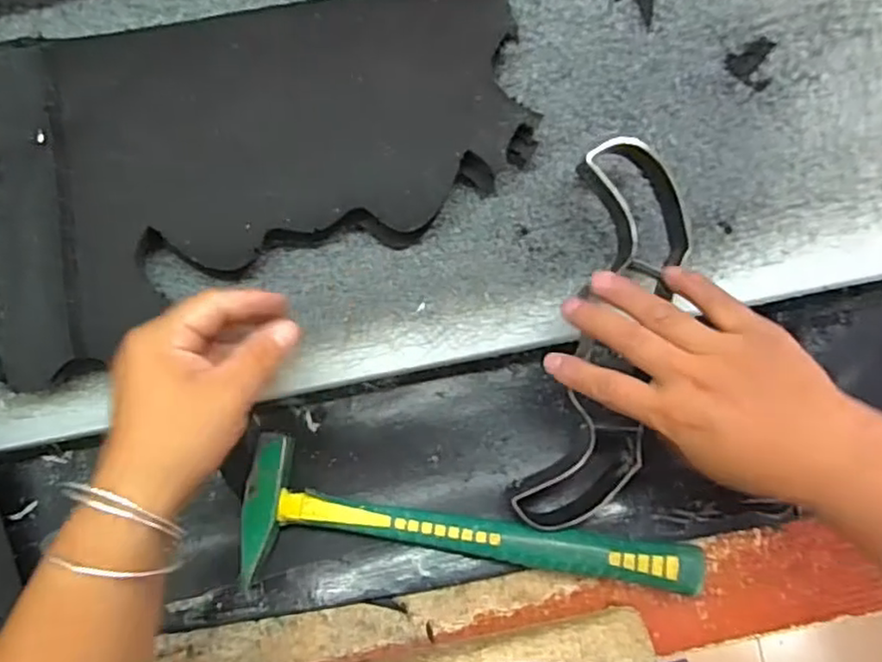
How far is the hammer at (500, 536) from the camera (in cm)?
43.9
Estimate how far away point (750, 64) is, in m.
0.437
